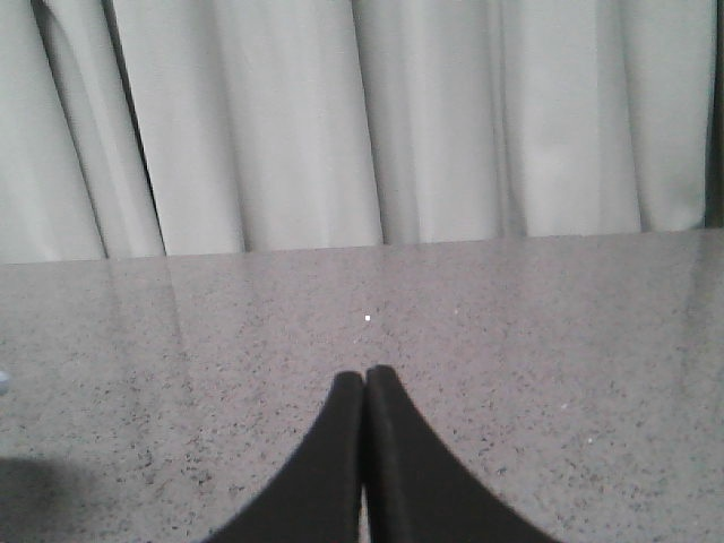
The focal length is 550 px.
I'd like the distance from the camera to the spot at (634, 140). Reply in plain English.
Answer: The spot at (634, 140) appears at a camera distance of 24.1 in.
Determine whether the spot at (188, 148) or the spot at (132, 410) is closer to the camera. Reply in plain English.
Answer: In the comparison between the spot at (188, 148) and the spot at (132, 410), the closer to the camera is the spot at (132, 410).
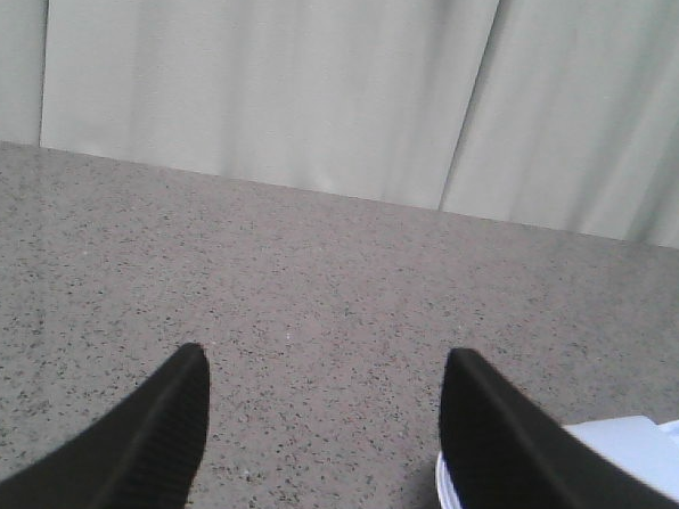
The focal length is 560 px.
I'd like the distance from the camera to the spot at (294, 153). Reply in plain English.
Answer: The spot at (294, 153) appears at a camera distance of 23.8 in.
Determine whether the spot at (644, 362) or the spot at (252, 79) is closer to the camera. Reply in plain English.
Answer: In the comparison between the spot at (644, 362) and the spot at (252, 79), the closer to the camera is the spot at (644, 362).
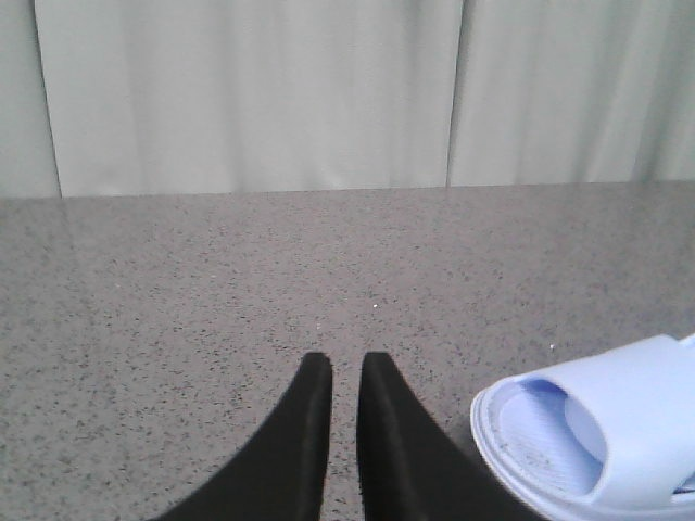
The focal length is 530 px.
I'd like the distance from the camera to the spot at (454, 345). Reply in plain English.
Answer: The spot at (454, 345) appears at a camera distance of 14.7 in.
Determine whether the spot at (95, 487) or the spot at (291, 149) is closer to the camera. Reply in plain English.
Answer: In the comparison between the spot at (95, 487) and the spot at (291, 149), the closer to the camera is the spot at (95, 487).
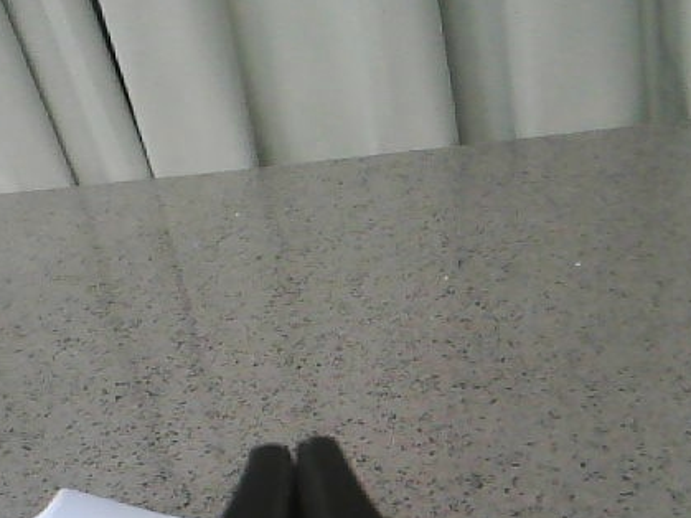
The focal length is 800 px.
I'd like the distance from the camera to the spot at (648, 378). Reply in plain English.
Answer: The spot at (648, 378) appears at a camera distance of 14.8 in.
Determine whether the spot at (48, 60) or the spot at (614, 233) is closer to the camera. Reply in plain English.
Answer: In the comparison between the spot at (48, 60) and the spot at (614, 233), the closer to the camera is the spot at (614, 233).
